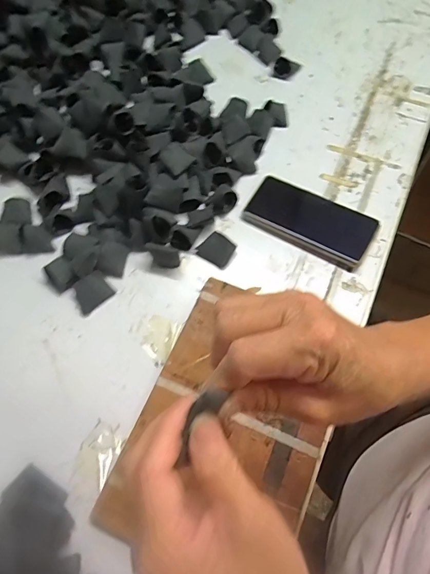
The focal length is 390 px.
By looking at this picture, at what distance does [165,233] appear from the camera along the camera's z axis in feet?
1.56

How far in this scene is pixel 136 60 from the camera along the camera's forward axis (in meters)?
0.65

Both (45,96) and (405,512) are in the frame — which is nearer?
(405,512)

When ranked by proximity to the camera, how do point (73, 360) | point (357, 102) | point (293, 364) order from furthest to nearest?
point (357, 102), point (73, 360), point (293, 364)

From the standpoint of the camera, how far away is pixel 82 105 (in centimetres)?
56.5

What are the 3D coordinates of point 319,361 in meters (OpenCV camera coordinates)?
(0.048, 0.034, 0.181)

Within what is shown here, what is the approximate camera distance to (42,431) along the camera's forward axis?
415 millimetres

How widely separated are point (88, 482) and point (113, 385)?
0.10 meters

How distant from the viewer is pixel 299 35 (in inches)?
25.87

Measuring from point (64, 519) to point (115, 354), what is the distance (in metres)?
0.16

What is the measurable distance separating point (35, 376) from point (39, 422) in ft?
0.17

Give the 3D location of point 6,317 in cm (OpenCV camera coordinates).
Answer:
(-25.1, 3.7, 47.4)

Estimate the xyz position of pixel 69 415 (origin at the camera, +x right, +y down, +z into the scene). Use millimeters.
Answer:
(-155, 137, 420)

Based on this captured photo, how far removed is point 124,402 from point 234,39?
619mm

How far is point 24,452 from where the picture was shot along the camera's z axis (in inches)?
15.99

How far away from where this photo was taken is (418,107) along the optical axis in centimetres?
59.5

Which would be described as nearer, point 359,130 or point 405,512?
point 405,512

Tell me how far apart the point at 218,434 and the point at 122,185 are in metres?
0.37

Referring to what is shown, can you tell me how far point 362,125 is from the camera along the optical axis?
58.6 cm

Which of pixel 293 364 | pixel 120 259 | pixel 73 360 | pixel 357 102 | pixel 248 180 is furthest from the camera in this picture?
pixel 357 102

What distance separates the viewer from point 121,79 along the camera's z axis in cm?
60.3

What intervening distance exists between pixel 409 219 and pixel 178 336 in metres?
1.01
